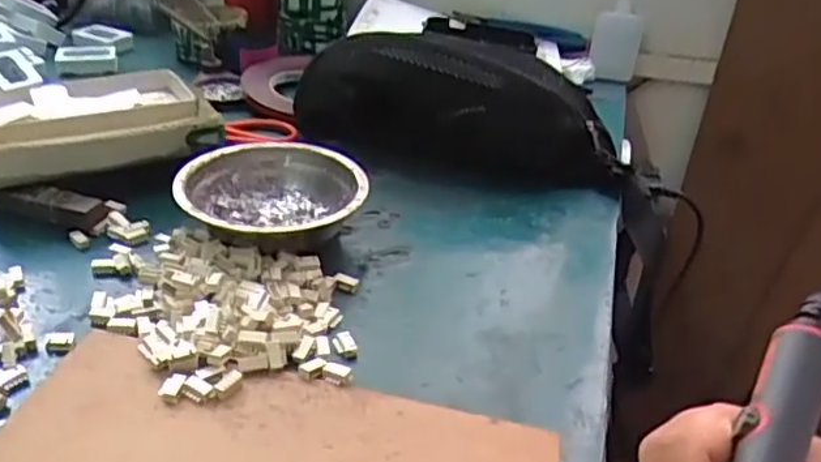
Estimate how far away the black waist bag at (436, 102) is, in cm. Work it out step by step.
Opposite edges: (298, 85), (616, 149)
Actual span ≈ 26.2 cm
Span in the image = √((616 − 298)² + (149 − 85)²) = 324 px
Focal length ≈ 730 px
Distance = focal length × actual span ÷ span in the image = 730 × 26.2 ÷ 324 = 59.0 cm
